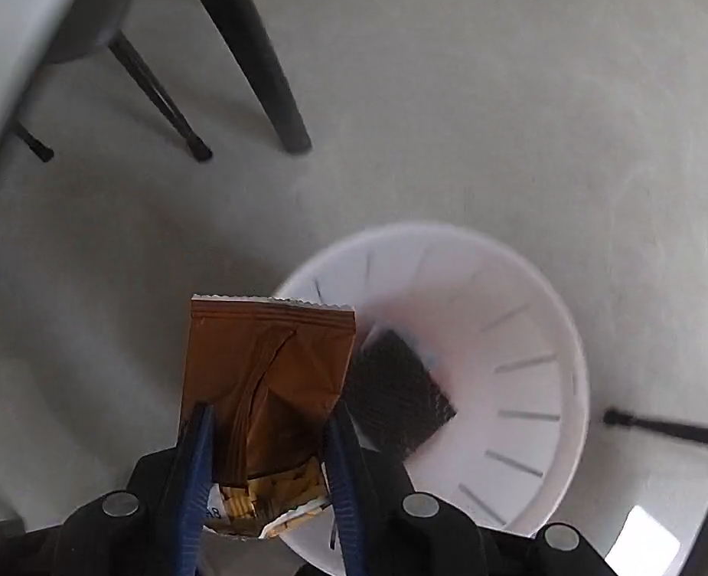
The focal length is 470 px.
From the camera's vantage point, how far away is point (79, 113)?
38.14 inches

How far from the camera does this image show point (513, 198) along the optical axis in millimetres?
897

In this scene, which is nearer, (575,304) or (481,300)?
(481,300)

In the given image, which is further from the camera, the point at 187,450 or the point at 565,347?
the point at 565,347

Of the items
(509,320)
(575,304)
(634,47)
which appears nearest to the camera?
(509,320)

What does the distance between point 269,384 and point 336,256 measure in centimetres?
21.7

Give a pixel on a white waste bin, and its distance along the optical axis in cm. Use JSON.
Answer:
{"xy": [536, 345], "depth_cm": 35.3}

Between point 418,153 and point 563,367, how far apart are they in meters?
0.678

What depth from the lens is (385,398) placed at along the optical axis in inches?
20.07

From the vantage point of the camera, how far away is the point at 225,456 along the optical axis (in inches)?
4.34

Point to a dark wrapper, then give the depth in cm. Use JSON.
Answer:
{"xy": [394, 396], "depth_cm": 51.0}

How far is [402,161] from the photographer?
0.917m

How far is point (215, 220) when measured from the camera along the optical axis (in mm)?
902

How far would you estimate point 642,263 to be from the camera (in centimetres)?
86.7

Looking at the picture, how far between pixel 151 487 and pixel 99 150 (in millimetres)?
1085

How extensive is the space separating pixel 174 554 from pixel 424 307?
413 millimetres

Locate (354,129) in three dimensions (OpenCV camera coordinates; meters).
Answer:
(0.009, -0.325, 0.934)

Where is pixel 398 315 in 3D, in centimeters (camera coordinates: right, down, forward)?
(4.7, 2.9, 49.7)

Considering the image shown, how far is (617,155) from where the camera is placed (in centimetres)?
91.4
